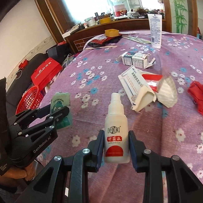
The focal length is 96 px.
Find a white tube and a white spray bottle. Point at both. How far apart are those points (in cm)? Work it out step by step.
White tube: pixel (155, 30), depth ≈ 26.4 cm
White spray bottle: pixel (116, 125), depth ≈ 11.0 cm
Offset across the image ≈ 36.5 cm
Depth offset = 26.4 - 11.0 = 15.4 cm
Total distance = √(offset across the image² + depth offset²) = √(36.5² + 15.4²) = 39.6 cm
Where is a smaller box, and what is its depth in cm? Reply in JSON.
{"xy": [135, 60], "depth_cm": 25.7}
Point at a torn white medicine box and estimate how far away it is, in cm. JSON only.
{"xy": [133, 84], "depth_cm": 20.3}
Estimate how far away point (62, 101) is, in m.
0.168
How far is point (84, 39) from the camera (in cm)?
86.4
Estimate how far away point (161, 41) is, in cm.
36.1
